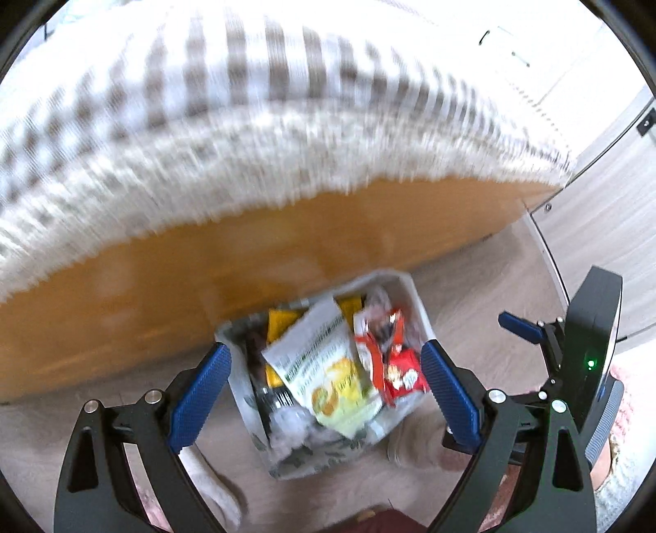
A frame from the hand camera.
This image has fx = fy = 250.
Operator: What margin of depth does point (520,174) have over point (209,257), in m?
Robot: 0.068 m behind.
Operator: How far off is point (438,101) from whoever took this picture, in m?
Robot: Approximately 0.091 m.
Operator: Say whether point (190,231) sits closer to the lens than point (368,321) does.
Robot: Yep.
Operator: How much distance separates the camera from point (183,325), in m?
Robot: I'd say 0.201 m.
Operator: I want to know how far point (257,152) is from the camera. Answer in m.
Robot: Its depth is about 0.073 m.
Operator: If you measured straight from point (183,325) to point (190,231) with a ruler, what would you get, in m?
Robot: That's roughly 0.148 m.
